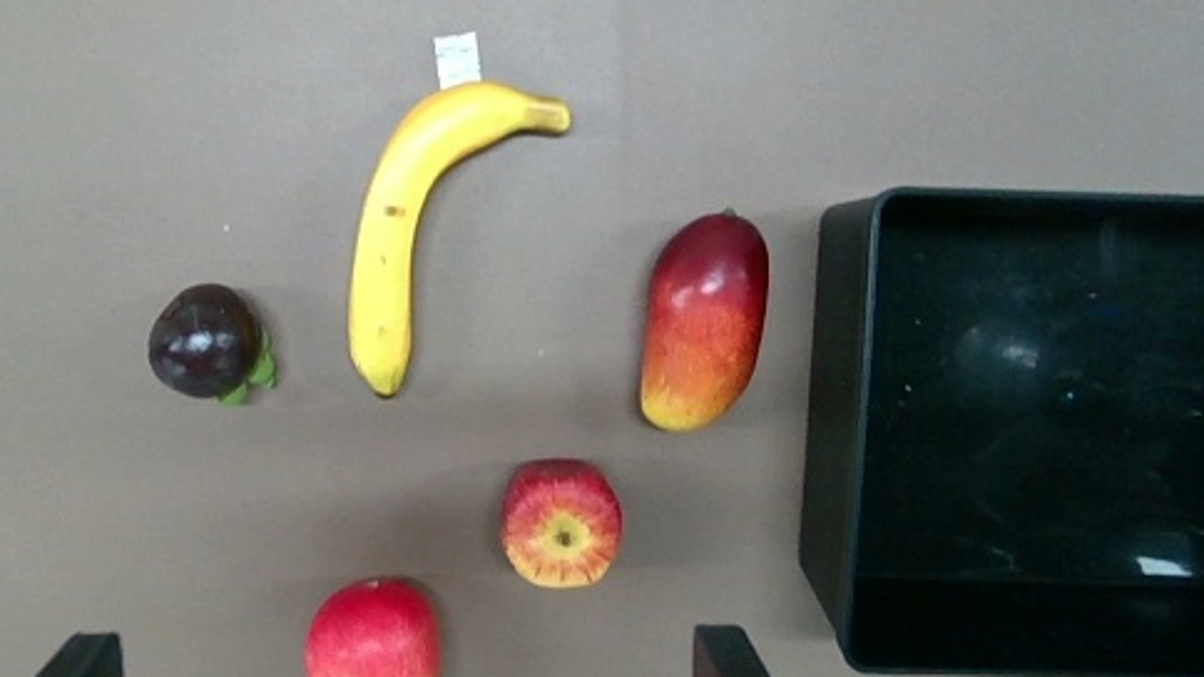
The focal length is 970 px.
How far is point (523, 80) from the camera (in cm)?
54.5
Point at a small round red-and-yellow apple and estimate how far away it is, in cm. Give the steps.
Position in the image: (558, 506)
Edges: (501, 522), (623, 522)
Apparent span = 623 − 501 = 122 px
Real span ≈ 6.5 cm
Distance = focal length × real span ÷ apparent span = 970 × 6.5 ÷ 122 = 51.7 cm
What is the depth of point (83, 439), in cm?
57.1
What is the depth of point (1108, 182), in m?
0.545
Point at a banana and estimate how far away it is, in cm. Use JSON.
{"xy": [471, 115], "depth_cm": 52.0}
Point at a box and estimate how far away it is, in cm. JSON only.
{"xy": [1033, 436], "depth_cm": 56.0}
